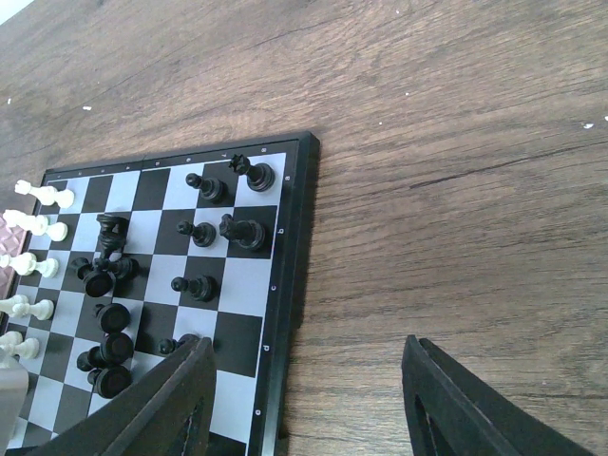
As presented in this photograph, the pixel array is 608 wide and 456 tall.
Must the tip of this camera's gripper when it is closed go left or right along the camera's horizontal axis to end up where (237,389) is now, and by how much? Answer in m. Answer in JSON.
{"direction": "left", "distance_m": 0.036}

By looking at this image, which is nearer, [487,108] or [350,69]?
[487,108]

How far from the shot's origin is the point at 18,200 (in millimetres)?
393

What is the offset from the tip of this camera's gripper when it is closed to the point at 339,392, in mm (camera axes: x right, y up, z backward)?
(18, -50, -94)

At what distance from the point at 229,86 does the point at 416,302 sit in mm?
210

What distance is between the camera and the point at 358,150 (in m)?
0.219

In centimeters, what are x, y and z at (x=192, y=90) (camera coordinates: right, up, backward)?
(-9.1, 11.3, -30.4)

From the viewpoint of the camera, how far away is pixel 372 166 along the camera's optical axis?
8.34 inches

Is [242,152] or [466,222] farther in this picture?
[242,152]

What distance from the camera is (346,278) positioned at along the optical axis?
7.98 inches

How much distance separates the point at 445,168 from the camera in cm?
19.2

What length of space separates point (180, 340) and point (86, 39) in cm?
38.3

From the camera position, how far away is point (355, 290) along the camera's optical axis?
199 millimetres

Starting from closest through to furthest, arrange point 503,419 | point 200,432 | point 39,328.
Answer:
point 503,419 → point 200,432 → point 39,328

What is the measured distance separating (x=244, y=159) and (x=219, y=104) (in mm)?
107

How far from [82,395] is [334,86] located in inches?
10.53

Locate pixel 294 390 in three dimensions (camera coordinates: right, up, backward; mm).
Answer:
(-4, -88, -200)

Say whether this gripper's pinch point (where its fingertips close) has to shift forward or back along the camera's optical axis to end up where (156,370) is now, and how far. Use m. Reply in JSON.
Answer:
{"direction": "back", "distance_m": 0.022}

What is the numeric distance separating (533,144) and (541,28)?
64mm

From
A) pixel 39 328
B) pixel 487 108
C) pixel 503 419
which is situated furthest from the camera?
pixel 39 328

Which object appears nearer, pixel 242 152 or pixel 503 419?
pixel 503 419

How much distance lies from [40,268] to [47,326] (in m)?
0.046

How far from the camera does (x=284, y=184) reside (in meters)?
0.216

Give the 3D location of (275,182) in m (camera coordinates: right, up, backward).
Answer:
(-0.016, 0.027, -0.220)

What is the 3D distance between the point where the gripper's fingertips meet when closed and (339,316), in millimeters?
106

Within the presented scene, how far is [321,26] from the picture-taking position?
10.11 inches

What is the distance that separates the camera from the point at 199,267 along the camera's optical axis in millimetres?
230
